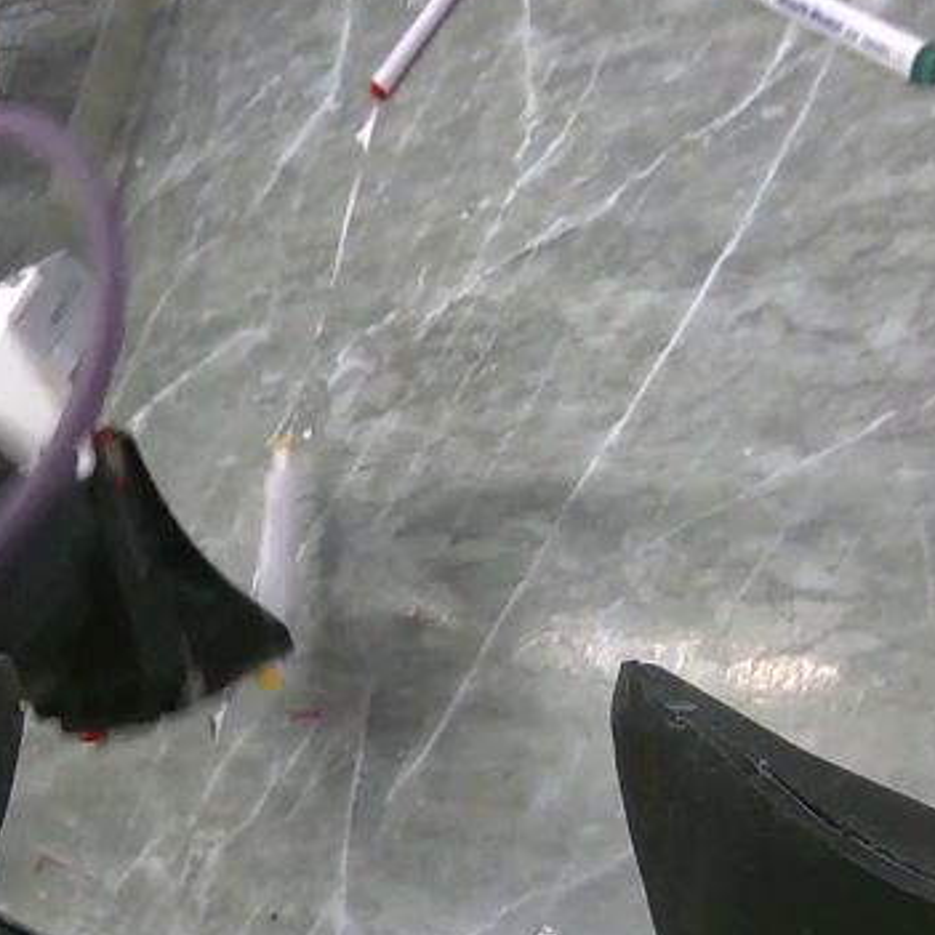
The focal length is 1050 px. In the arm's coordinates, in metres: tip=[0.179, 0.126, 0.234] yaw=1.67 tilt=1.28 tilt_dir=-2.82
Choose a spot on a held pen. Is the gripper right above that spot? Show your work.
Held pen: pixel (275, 536)
Going straight down, the gripper lands at: (779, 815)
Offset right in the image ~ -0.203 m
Offset up in the image ~ 0.135 m
Image right, in the arm's axes = (cos(yaw), sin(yaw)) = (cos(1.67), sin(1.67)) = (-0.099, 0.995)
Image up, in the arm's axes = (-sin(yaw), cos(yaw)) = (-0.995, -0.099)
Move = offset right * image right + offset up * image up = -0.203 * (-0.099, 0.995) + 0.135 * (-0.995, -0.099) = (-0.114, -0.215) m
Goal = tip + move = (0.179, 0.126) + (-0.114, -0.215) = (0.065, -0.089) m
Length of the move = sqrt((-0.114)**2 + (-0.215)**2) = 0.243 m
Lined up (within 0.02 m)? 0.243 >= 0.02, so no
